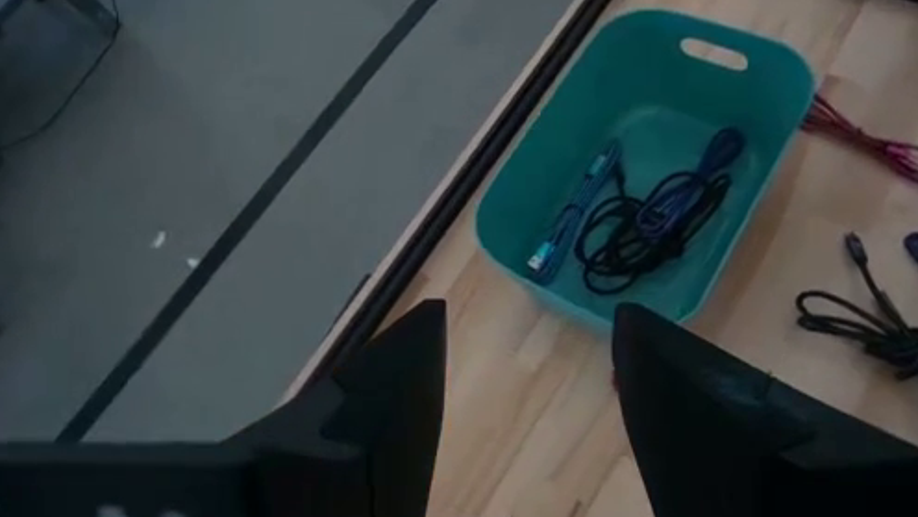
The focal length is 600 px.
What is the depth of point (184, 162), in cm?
195.0
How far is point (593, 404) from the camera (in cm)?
50.8
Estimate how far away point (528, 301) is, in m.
0.563
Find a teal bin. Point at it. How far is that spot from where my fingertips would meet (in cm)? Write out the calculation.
Where the fingertips would meet: at (540, 336), depth ≈ 11.0 cm
Teal bin: at (652, 93), depth ≈ 60.2 cm
Forward = object depth − fingertip depth = 60.2 − 11.0 = 49.2 cm
Right of the fingertips ≈ 15.8 cm
Down from the fingertips ≈ -15.8 cm
Total distance = √(forward² + right² + down²) = √(49.2² + 15.8² + (-15.8)²) = 54.0 cm
